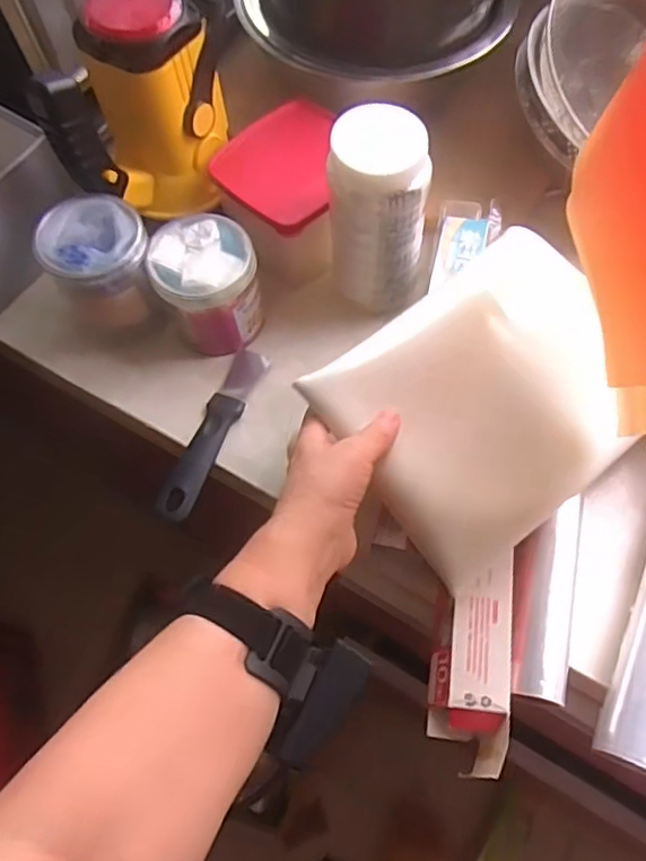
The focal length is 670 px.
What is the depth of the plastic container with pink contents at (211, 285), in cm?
57.5
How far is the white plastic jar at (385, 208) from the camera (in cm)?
54.5
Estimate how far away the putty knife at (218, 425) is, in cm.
56.4
